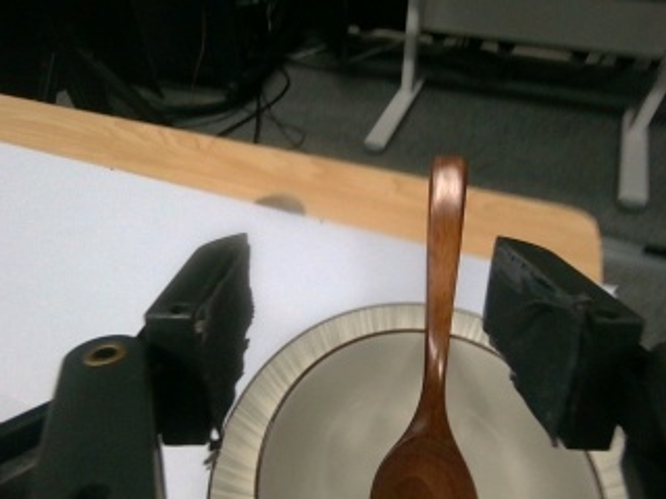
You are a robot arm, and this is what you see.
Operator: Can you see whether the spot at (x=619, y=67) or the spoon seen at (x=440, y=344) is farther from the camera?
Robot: the spot at (x=619, y=67)
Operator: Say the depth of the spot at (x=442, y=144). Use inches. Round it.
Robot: It's 58 inches away.
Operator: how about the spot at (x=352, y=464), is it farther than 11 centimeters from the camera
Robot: Yes
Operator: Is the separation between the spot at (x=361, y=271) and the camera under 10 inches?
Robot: No
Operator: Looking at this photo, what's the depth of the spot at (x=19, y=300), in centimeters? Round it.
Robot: The camera is 30 centimeters from the spot at (x=19, y=300).
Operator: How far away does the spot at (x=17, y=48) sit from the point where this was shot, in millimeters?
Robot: Depth: 1305 millimeters.
